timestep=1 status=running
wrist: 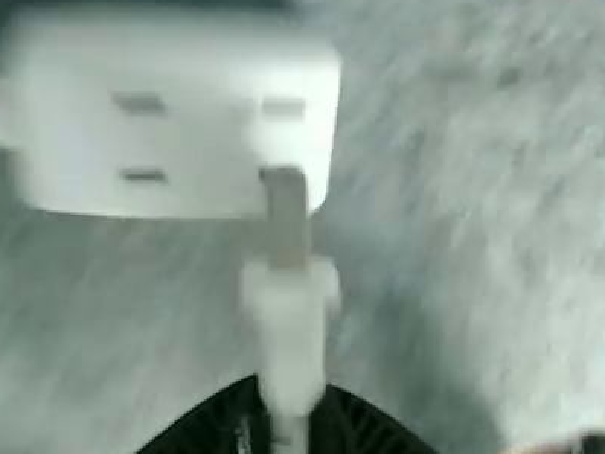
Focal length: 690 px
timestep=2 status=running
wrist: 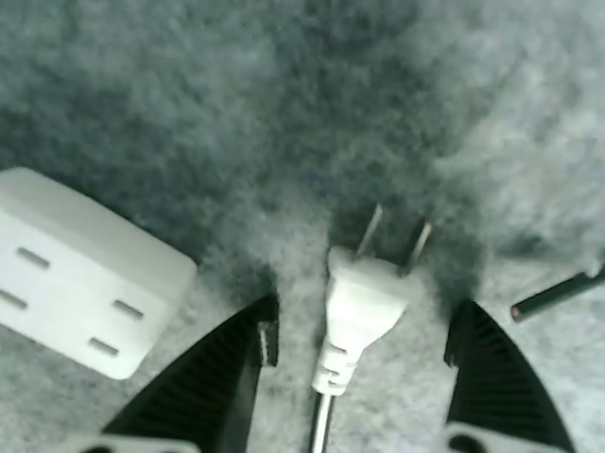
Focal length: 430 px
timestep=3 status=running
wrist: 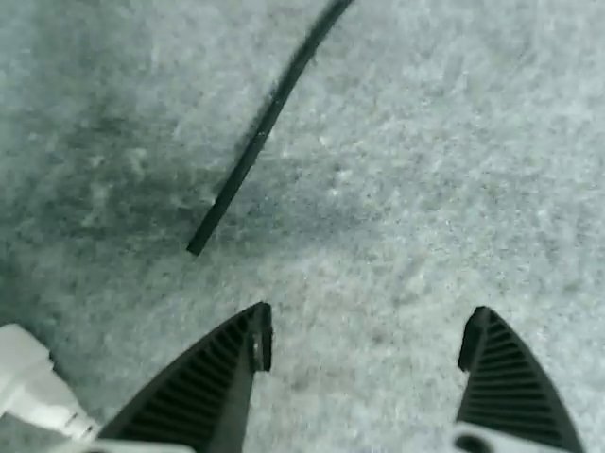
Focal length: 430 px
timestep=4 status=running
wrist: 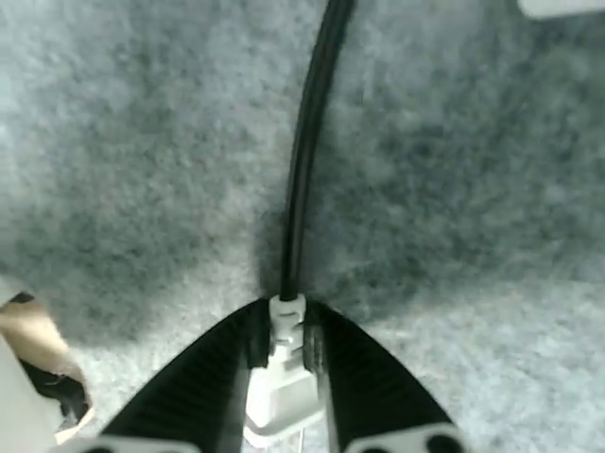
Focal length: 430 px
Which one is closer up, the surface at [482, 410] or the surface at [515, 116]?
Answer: The surface at [515, 116].
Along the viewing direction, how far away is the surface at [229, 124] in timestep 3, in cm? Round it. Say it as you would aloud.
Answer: Seventeen centimetres.
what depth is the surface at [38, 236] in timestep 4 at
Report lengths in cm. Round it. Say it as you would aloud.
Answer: Eleven centimetres.
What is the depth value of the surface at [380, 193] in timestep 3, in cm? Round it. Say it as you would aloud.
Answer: Seventeen centimetres.
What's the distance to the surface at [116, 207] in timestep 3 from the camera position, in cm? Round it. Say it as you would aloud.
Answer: Seventeen centimetres.
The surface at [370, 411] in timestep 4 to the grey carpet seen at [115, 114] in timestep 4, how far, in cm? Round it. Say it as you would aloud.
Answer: Eight centimetres.
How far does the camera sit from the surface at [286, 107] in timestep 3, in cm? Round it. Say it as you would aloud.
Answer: Seventeen centimetres.
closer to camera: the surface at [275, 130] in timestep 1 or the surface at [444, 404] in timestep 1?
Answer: The surface at [275, 130] in timestep 1.
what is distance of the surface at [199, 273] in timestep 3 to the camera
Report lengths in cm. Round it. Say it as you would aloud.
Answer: Seventeen centimetres.
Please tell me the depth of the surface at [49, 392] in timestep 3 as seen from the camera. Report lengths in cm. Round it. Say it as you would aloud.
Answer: Sixteen centimetres.
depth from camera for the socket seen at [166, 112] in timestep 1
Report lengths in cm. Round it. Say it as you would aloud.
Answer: Ten centimetres.
